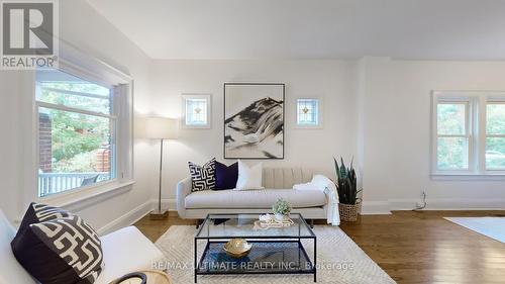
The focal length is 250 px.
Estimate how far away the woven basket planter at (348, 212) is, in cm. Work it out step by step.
Edge pixels: (339, 210), (361, 210)
Real size ≈ 31.1 cm
Size in the image = 361 - 339 = 22 px
Depth = focal length * real size / size in the image = 250 * 31.1 / 22 = 353.4 cm
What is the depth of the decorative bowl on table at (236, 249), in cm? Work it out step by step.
Edge pixels: (223, 247), (251, 247)
Real size ≈ 24.3 cm
Size in the image = 251 - 223 = 28 px
Depth = focal length * real size / size in the image = 250 * 24.3 / 28 = 217.0 cm
